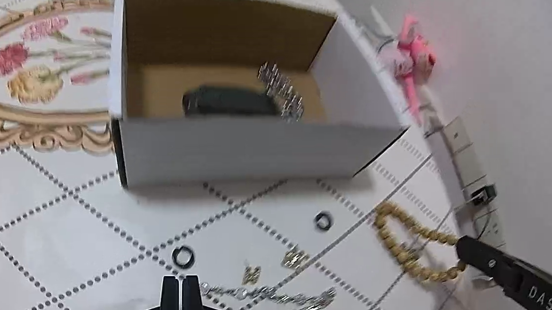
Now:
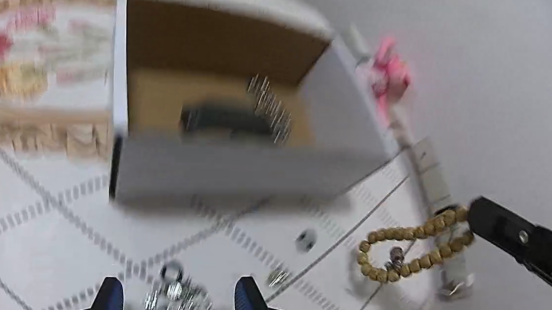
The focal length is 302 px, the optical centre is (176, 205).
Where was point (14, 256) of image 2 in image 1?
[35, 245]
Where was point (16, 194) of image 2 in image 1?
[36, 189]
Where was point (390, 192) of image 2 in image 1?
[413, 172]
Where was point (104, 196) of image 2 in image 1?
[117, 187]
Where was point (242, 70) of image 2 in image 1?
[250, 57]
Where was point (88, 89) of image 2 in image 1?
[101, 88]
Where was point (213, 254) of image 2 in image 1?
[226, 237]
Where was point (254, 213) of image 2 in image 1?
[267, 195]
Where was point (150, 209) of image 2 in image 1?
[162, 196]
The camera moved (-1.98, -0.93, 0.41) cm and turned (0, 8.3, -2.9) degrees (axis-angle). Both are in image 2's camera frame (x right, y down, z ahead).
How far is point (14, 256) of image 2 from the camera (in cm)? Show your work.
Same point in image 1: (35, 245)
Lens distortion: too large to triangulate
Depth ~ 15.1 cm
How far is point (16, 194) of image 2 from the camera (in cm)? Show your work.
Same point in image 1: (36, 189)
Lens distortion: too large to triangulate
Depth ~ 16.4 cm
